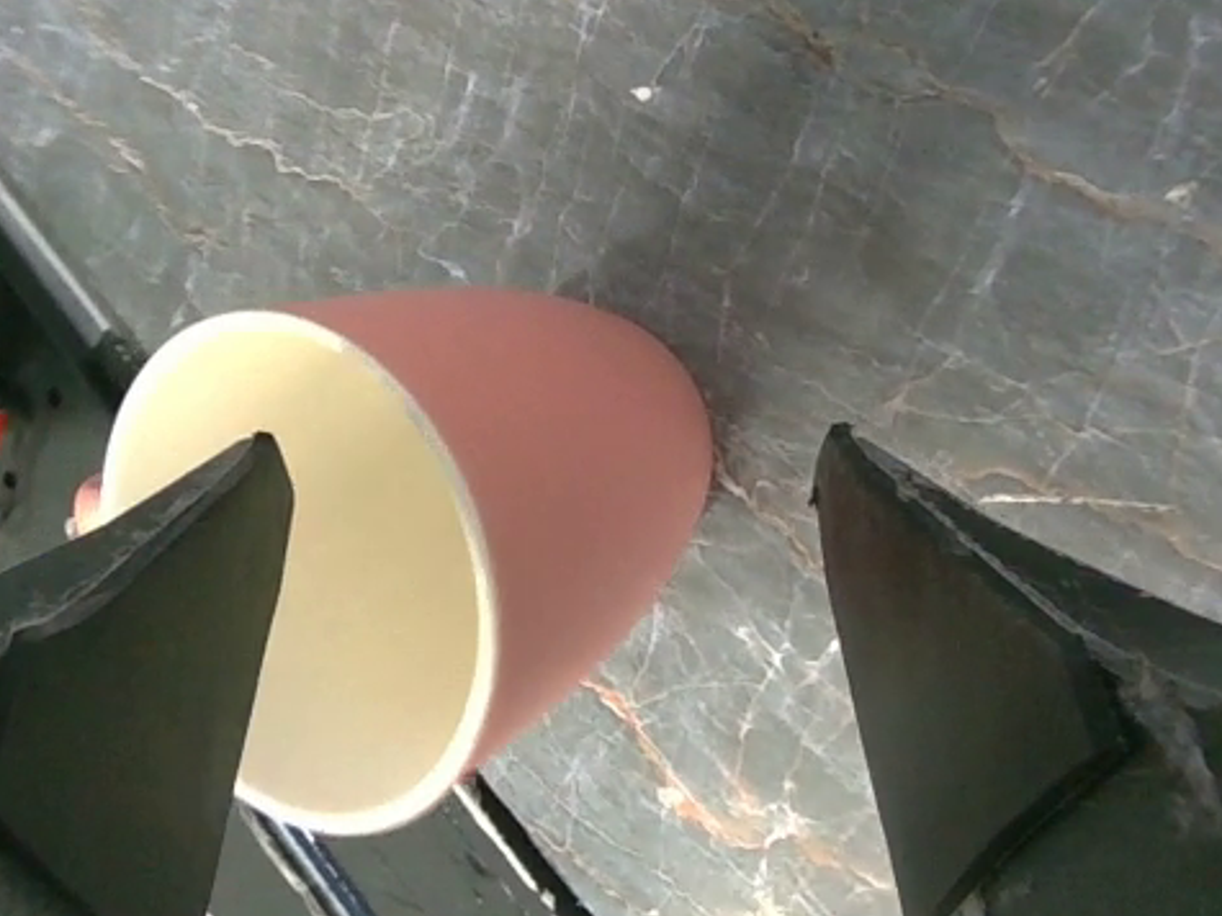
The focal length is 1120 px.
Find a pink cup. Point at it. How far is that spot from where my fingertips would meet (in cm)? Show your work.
Where the fingertips would meet: pixel (551, 461), depth ≈ 15.0 cm
Pink cup: pixel (490, 423), depth ≈ 16.2 cm
Forward = object depth − fingertip depth = 16.2 − 15.0 = 1.2 cm
Right of the fingertips ≈ -0.9 cm
Down from the fingertips ≈ -0.4 cm
Straight-line distance = √(forward² + right² + down²) = √(1.2² + (-0.9)² + (-0.4)²) = 1.6 cm
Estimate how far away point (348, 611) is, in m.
0.210
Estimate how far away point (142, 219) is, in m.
0.325
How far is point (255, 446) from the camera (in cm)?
13.8
